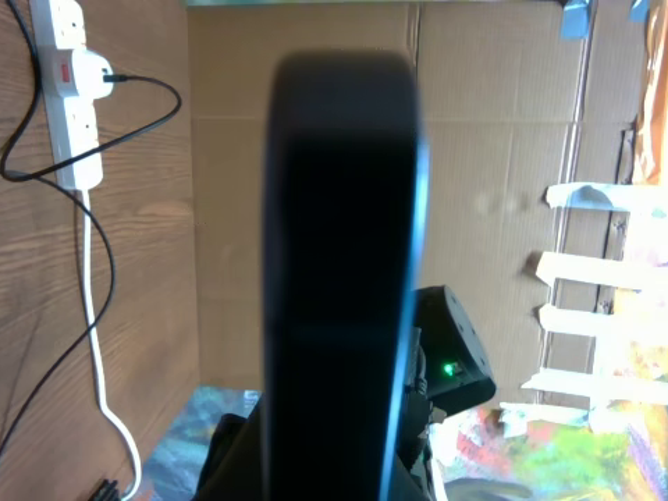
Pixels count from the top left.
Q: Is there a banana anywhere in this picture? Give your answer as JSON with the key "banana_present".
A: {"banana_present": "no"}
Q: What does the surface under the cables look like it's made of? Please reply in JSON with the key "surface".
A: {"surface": "brown wood grain"}
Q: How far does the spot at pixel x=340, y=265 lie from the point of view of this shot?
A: 46 millimetres
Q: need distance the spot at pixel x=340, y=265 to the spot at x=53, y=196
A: 549 millimetres
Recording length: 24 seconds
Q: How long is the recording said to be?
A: 24 seconds
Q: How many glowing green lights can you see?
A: There is one glowing green light.
